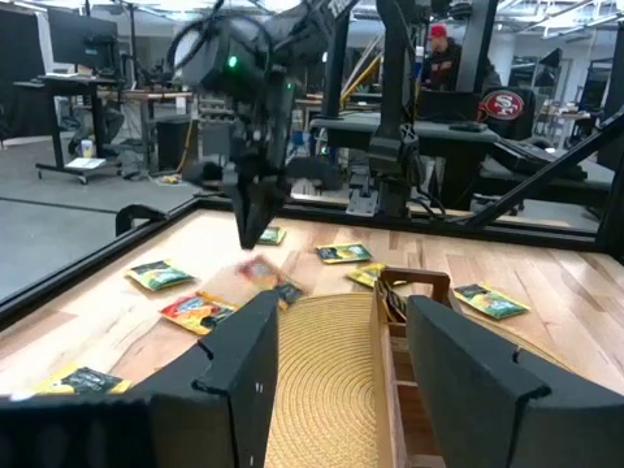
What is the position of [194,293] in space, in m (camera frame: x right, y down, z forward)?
(-0.135, 0.068, 0.483)

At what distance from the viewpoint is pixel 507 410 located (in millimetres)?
63

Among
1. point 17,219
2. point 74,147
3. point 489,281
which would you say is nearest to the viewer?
point 489,281

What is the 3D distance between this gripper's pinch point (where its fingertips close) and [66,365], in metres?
0.343

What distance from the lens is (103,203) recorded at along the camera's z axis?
112.25 inches

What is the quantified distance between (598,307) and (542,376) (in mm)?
535

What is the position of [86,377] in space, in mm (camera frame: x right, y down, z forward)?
(-185, 118, 342)

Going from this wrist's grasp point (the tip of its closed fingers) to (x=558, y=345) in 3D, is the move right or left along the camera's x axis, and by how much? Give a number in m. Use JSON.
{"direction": "right", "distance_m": 0.242}

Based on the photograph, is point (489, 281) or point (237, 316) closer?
point (237, 316)

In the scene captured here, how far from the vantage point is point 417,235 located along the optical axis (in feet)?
2.238

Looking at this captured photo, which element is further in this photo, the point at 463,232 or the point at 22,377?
the point at 463,232

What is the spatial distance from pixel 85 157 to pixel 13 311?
3627 millimetres

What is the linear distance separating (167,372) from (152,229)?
603 mm

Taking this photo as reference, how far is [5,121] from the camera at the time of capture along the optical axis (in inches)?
147.82

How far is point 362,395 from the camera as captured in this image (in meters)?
0.346

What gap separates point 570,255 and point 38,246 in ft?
8.081

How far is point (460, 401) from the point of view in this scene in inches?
3.05

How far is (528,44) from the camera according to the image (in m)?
3.625

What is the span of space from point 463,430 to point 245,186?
0.386 m

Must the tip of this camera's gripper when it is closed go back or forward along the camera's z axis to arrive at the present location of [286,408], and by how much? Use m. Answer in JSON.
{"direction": "forward", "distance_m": 0.219}

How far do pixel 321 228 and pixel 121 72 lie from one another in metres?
3.670

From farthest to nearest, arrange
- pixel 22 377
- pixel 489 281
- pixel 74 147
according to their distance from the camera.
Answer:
pixel 74 147 → pixel 489 281 → pixel 22 377

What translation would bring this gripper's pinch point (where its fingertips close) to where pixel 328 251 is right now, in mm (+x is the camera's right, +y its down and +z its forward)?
(13, 5, 487)

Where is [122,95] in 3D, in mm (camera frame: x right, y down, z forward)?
(-1609, -1177, 3564)

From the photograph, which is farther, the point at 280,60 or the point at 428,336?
the point at 280,60

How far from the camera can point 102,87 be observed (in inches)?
140.48

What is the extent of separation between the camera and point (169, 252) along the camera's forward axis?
571 mm
